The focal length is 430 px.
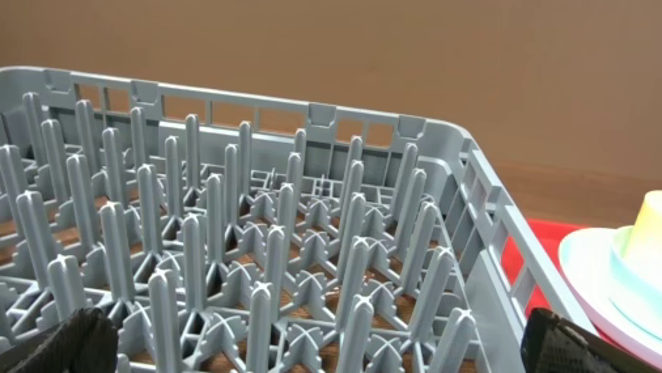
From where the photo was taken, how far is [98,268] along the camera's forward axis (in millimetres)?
312

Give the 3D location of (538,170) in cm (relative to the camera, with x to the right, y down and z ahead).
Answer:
(29.6, -2.3, 61.0)

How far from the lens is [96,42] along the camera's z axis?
1.871ft

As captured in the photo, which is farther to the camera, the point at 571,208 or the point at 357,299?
the point at 571,208

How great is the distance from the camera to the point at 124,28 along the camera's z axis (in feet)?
1.834

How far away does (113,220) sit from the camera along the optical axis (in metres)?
0.260

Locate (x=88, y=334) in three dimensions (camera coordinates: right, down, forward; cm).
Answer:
(-4.9, 3.0, 8.4)

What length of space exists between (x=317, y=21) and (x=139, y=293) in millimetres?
398

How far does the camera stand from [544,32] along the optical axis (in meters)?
0.543

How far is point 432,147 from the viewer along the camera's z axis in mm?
455

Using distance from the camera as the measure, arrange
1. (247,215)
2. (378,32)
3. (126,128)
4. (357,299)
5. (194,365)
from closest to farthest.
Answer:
(357,299), (194,365), (247,215), (126,128), (378,32)

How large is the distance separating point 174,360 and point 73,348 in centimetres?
18.7

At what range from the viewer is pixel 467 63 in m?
0.567

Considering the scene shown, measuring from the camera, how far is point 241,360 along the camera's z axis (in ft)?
0.884

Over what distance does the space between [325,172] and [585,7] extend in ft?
1.261

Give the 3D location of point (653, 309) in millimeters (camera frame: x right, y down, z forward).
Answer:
(253, 96, 337)

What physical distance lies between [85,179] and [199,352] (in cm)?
15.7

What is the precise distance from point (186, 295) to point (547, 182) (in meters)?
0.491

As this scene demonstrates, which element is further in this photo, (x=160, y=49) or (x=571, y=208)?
(x=160, y=49)

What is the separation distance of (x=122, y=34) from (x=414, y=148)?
1.405ft

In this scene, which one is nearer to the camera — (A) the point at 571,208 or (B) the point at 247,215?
(B) the point at 247,215

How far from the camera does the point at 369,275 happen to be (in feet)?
1.201

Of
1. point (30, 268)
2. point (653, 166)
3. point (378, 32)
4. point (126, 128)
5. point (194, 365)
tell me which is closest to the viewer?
point (194, 365)
